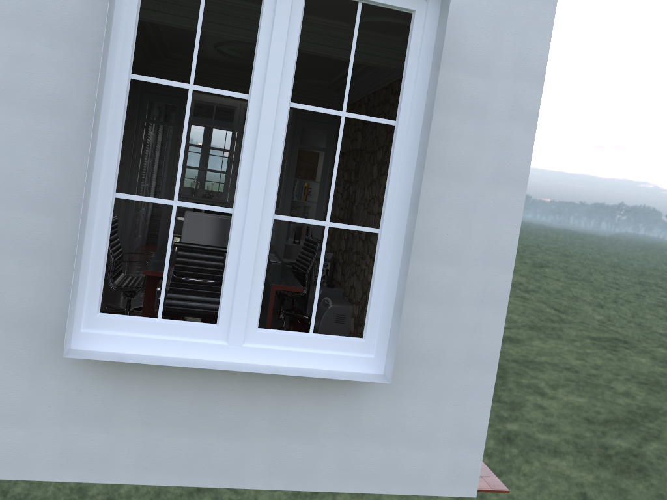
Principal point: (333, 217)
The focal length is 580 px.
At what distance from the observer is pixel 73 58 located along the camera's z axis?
8.74 ft

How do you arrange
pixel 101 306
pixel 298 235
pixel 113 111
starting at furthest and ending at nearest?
pixel 298 235
pixel 101 306
pixel 113 111

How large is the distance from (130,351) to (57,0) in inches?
64.9

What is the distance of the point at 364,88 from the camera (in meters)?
6.97

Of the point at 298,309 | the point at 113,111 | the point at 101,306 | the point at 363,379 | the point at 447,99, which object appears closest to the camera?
the point at 113,111

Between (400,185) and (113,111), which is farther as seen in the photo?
(400,185)

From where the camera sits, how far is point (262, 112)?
2718 mm

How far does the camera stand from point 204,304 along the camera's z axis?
4527 mm

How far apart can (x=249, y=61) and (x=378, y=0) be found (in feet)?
14.9

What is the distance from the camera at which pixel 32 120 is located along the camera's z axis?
2648 millimetres

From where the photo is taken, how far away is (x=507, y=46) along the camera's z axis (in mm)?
3082

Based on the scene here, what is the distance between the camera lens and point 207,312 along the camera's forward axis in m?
4.54

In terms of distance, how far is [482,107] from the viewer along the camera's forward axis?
10.1ft

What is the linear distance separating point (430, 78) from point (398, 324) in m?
1.22

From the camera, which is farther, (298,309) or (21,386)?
(298,309)

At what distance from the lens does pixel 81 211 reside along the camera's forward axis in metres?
2.72

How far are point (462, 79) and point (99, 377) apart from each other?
237cm

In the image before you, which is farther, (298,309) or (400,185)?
(298,309)

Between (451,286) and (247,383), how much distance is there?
119 centimetres

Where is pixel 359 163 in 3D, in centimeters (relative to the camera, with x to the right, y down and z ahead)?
(31, -65, 691)

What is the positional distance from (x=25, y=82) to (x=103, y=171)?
0.55m

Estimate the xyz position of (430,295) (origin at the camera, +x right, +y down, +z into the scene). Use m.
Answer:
(0.52, 0.42, 3.10)

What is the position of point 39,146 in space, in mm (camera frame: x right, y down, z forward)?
(-1357, -328, 2662)
